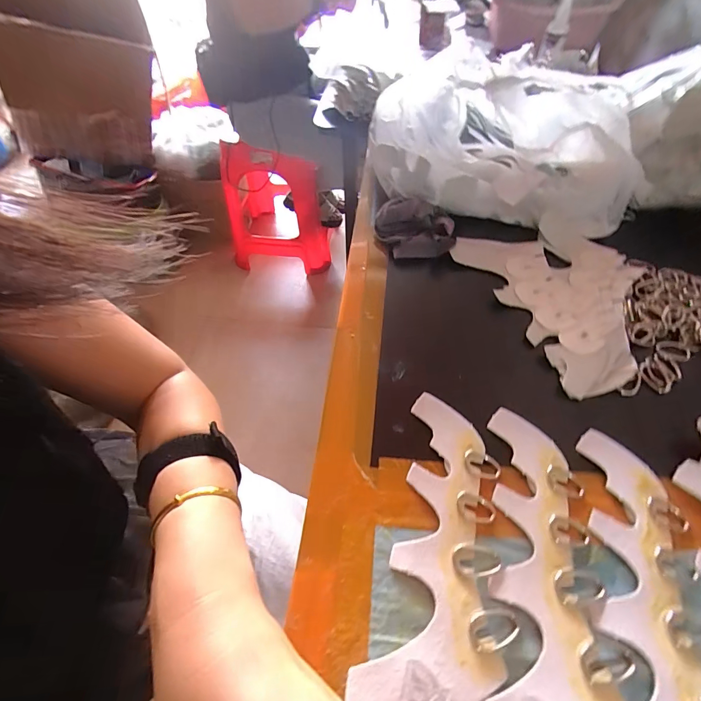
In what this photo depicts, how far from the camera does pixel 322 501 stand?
28.0 centimetres

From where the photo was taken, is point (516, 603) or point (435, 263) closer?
point (516, 603)

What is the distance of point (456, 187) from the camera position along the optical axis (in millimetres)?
460

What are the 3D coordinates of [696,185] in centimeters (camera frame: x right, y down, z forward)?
(39.9, -19.0, 42.8)

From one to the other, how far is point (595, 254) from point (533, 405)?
0.213 meters

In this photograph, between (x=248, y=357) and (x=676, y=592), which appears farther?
(x=248, y=357)

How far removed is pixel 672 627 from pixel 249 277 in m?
1.495

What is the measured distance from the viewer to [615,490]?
27.8cm

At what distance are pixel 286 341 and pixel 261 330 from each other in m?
0.112

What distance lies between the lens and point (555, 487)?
0.280m

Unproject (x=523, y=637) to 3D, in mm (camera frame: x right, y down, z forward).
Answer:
(106, 176, 228)

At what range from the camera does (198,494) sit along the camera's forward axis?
0.743 feet

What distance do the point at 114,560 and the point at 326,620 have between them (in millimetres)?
207

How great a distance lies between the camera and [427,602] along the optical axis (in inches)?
9.42

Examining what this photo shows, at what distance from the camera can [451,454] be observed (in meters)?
0.296

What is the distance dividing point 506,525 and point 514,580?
3.5 cm

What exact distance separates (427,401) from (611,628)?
0.184 meters

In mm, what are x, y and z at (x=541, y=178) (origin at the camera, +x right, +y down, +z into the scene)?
(236, -212, 457)

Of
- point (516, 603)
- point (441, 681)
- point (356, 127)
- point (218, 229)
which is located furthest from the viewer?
point (218, 229)

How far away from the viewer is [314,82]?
0.971m

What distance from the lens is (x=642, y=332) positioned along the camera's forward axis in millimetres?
361

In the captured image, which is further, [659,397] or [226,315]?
[226,315]

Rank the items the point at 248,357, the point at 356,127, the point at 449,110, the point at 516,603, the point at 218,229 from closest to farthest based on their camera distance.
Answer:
the point at 516,603
the point at 449,110
the point at 356,127
the point at 248,357
the point at 218,229
